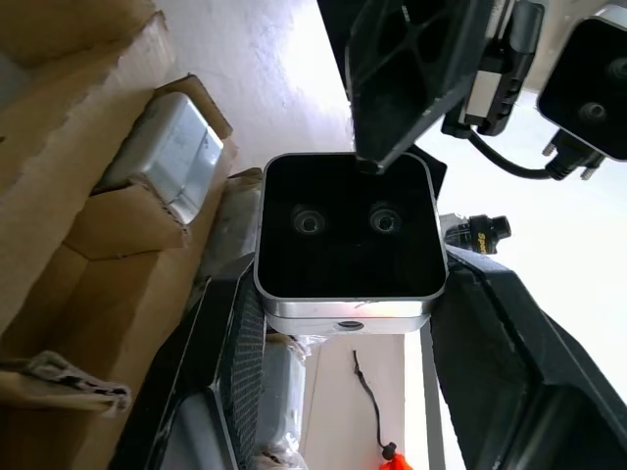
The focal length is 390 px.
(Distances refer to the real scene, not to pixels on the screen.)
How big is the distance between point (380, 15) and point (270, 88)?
0.26m

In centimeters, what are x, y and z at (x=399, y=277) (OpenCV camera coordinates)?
(2.0, 1.0, 8.6)

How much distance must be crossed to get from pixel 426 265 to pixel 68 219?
0.08 metres

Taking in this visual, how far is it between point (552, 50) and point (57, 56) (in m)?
0.16

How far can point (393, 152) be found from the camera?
69 millimetres

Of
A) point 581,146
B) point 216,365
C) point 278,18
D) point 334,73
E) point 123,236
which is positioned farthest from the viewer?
point 334,73

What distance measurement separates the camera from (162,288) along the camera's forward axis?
107 mm

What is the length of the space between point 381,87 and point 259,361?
6.2 centimetres

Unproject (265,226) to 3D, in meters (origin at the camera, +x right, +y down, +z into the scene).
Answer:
(-0.011, -0.002, 0.095)

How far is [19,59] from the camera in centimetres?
11.9

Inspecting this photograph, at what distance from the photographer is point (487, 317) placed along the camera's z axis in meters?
0.07

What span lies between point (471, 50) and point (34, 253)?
0.307 feet

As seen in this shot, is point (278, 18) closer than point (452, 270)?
No

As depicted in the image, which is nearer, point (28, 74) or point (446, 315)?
point (446, 315)

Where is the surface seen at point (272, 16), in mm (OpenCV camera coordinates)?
(-33, -198, 352)

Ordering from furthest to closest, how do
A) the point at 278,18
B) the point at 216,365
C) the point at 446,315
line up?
the point at 278,18
the point at 446,315
the point at 216,365

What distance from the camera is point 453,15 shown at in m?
0.06

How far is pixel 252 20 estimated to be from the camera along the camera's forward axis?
30.7cm

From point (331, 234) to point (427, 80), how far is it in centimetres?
4.0

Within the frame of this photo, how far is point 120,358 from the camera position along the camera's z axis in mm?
88

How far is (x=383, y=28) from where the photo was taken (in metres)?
0.07

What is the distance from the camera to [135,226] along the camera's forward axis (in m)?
0.10
